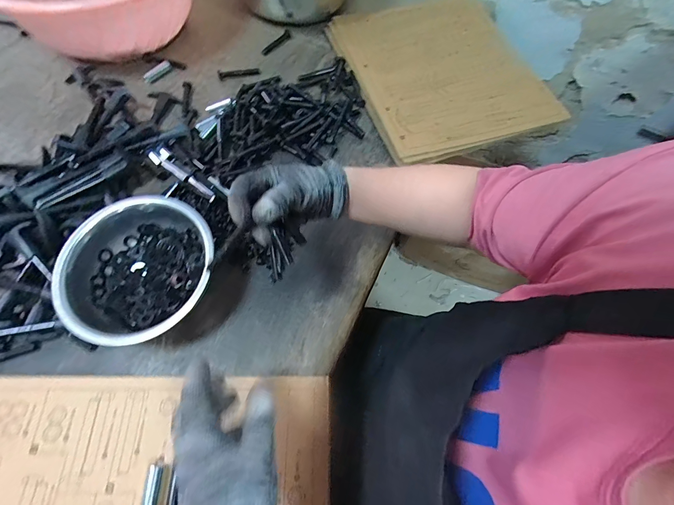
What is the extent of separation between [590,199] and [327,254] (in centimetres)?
30.6

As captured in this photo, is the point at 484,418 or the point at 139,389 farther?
the point at 139,389

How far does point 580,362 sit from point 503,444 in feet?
0.22

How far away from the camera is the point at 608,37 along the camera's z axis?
0.77 meters

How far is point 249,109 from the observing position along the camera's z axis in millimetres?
545

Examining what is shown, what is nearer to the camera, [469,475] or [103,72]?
[469,475]

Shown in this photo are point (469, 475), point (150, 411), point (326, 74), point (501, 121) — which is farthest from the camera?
point (326, 74)

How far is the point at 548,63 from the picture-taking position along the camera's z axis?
33.58 inches

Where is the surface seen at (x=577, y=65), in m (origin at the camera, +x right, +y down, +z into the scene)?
(0.609, -0.474, 0.836)

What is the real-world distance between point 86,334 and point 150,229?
153mm

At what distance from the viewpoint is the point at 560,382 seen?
0.18 meters

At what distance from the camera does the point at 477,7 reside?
71.6 cm

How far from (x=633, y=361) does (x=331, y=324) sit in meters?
0.30

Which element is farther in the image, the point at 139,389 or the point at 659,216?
the point at 139,389

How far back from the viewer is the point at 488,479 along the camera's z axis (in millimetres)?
191

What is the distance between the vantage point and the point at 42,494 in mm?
322

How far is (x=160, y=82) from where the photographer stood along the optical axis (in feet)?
1.99

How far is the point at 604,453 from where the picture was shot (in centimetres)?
15.4

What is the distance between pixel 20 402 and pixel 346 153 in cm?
51.8

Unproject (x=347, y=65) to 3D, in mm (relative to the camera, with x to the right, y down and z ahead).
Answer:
(21, -356, 629)

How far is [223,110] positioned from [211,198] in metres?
0.19

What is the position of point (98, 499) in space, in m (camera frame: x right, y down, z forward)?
(-0.234, 0.242, 0.323)

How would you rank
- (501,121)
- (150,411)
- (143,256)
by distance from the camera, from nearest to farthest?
(150,411) < (143,256) < (501,121)
